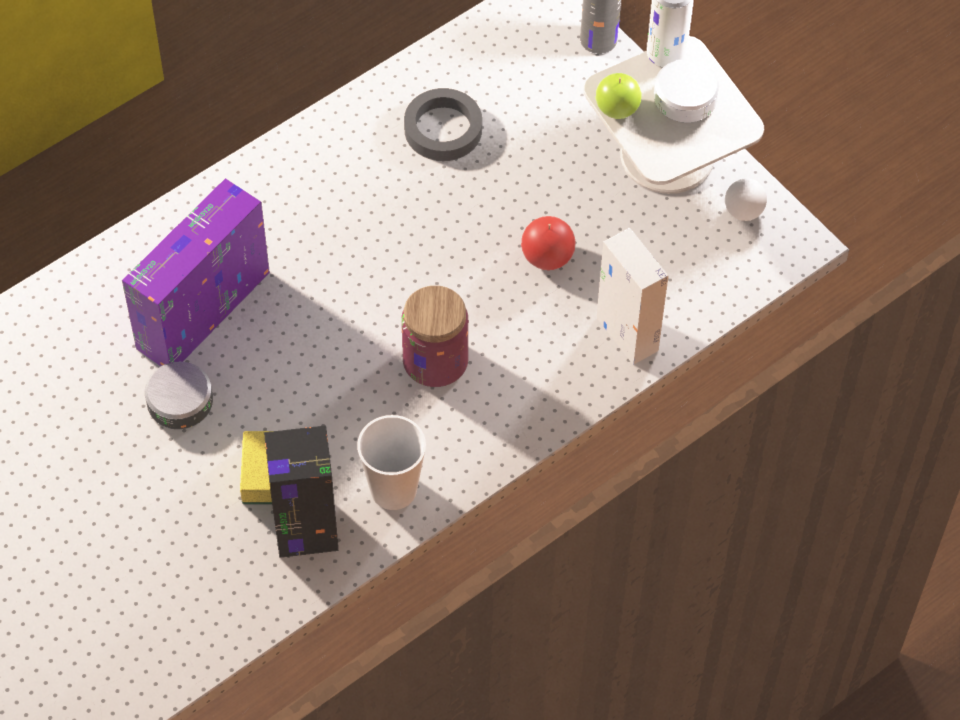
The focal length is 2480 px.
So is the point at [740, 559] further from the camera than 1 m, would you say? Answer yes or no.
Yes.
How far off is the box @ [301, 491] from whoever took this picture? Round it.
Maybe 2.9 m.
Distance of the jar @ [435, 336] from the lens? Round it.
It's 3.1 m away.
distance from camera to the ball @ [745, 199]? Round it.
3.3 m or so.
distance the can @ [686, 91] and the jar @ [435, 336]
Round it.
Roughly 0.5 m in a straight line.
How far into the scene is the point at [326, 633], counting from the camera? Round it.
Roughly 3.9 m.
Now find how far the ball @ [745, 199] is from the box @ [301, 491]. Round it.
approx 0.8 m
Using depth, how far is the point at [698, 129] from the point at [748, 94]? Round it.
It comes to 1.3 m.
